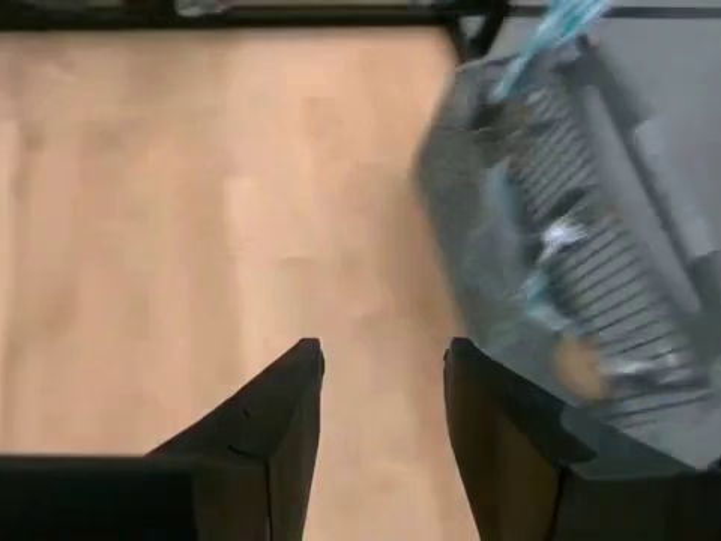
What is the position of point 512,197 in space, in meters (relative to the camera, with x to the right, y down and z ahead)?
(0.125, -0.060, 0.409)

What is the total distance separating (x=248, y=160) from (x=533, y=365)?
0.34 metres

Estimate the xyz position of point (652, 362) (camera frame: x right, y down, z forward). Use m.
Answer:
(0.184, 0.059, 0.315)

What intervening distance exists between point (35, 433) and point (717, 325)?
49.4cm

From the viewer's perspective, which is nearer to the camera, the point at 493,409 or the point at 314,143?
the point at 493,409

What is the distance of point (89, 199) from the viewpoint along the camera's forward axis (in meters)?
0.46

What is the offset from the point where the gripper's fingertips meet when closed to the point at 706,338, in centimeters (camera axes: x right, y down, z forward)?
(21.0, 2.3, 20.2)

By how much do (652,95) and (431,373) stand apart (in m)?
2.00

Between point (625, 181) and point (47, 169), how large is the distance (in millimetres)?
504

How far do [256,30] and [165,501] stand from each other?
2.103 feet

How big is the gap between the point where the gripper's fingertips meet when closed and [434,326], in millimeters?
374

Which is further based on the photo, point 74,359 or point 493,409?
point 74,359

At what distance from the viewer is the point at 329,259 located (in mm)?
484

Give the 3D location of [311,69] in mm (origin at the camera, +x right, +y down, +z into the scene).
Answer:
(-59, -238, 577)

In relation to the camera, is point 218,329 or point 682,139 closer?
point 218,329

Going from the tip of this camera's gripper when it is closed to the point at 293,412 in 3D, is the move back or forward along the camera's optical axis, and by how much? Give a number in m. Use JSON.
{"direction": "back", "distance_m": 0.041}

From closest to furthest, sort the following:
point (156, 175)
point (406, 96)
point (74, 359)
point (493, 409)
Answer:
point (493, 409)
point (74, 359)
point (156, 175)
point (406, 96)

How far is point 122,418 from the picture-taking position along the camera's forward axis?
0.39 meters

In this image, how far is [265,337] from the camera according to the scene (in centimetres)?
44.0

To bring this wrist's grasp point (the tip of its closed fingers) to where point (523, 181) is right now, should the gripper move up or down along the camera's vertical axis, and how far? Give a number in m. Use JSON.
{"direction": "up", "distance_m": 0.093}

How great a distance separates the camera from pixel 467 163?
415mm

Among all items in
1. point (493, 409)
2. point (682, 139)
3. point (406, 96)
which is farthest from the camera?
point (682, 139)

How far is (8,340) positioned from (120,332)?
0.299 feet

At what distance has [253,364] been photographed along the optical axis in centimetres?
42.8

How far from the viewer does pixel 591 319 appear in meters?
0.35

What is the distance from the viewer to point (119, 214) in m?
0.46

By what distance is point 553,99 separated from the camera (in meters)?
0.37
